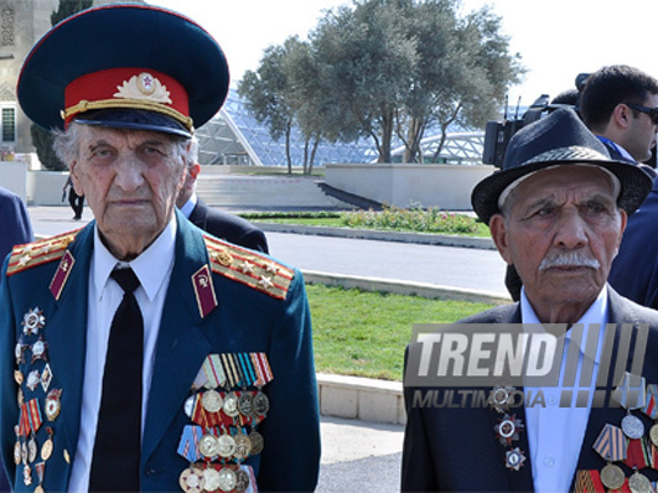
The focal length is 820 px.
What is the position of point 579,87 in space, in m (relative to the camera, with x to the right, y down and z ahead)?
(1.60, -1.02, 5.16)

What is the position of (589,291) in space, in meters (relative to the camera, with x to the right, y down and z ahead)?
(0.64, 0.11, 1.99)

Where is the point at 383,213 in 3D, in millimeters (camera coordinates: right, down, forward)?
(1517, -914, 22647)

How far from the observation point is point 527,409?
1.96 m

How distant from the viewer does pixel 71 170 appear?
239cm

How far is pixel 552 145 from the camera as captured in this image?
199cm

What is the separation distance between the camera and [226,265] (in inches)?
94.9

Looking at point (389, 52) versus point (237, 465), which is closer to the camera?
point (237, 465)

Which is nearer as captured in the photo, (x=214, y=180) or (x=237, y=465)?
(x=237, y=465)

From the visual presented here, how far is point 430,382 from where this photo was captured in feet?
6.91

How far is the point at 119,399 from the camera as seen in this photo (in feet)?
7.10

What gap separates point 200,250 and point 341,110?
122ft

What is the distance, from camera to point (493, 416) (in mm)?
1938

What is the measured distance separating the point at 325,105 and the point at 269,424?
123 feet

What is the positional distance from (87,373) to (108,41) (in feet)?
3.05

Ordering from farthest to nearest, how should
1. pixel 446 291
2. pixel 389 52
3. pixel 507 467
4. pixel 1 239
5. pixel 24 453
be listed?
pixel 389 52 > pixel 446 291 > pixel 1 239 > pixel 24 453 > pixel 507 467

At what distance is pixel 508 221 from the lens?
2123 millimetres

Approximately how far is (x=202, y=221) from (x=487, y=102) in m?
37.3

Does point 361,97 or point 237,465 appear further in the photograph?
point 361,97

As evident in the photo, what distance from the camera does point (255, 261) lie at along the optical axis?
2436mm

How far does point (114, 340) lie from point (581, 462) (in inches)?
48.5

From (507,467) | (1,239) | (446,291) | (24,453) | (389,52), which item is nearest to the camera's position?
(507,467)

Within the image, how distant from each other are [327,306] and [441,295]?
58.8 inches
